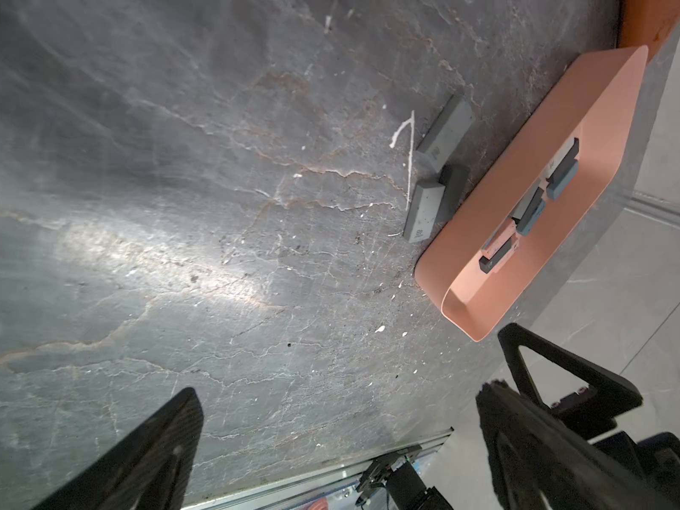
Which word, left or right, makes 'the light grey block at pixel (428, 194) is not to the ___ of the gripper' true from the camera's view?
left

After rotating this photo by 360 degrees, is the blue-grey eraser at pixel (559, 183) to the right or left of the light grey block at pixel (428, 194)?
right

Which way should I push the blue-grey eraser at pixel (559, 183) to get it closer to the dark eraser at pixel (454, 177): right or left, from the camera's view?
left

